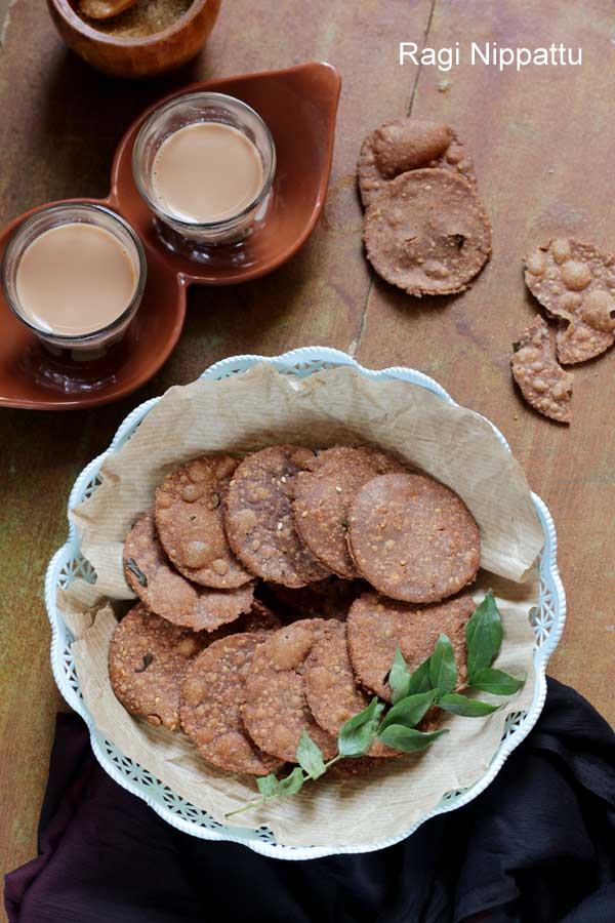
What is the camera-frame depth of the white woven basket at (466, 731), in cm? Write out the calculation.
Opposite edges: (45, 601), (566, 601)
Physical size parallel to the image plane ≈ 24.9 cm
Size in pixels = 566 - 45 = 521 px
Focal length ≈ 1950 px
Depth = focal length * physical size / size in pixels = 1950 * 24.9 / 521 = 93.2 cm
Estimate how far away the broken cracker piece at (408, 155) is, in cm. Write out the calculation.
Opposite edges: (355, 180), (470, 156)
Physical size parallel to the image plane ≈ 6.0 cm
Size in pixels = sqrt((470 - 355)^2 + (180 - 156)^2) = 117 px
Depth = focal length * physical size / size in pixels = 1950 * 6.0 / 117 = 100.0 cm
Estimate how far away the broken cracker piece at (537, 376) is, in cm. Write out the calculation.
Opposite edges: (525, 328), (568, 425)
Physical size parallel to the image plane ≈ 5.4 cm
Size in pixels = sqrt((568 - 525)^2 + (425 - 328)^2) = 106 px
Depth = focal length * physical size / size in pixels = 1950 * 5.4 / 106 = 99.3 cm
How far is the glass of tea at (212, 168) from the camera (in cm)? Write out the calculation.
Opposite edges: (206, 91), (206, 246)
Physical size parallel to the image plane ≈ 7.8 cm
Size in pixels = 246 - 91 = 155 px
Depth = focal length * physical size / size in pixels = 1950 * 7.8 / 155 = 98.1 cm
